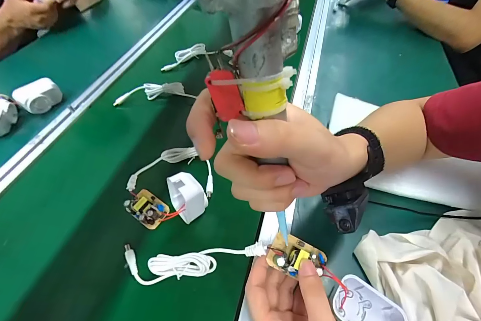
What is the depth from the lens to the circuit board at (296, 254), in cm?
25.0
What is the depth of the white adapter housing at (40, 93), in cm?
47.5
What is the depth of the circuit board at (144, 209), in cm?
33.7
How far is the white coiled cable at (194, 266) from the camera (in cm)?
27.6
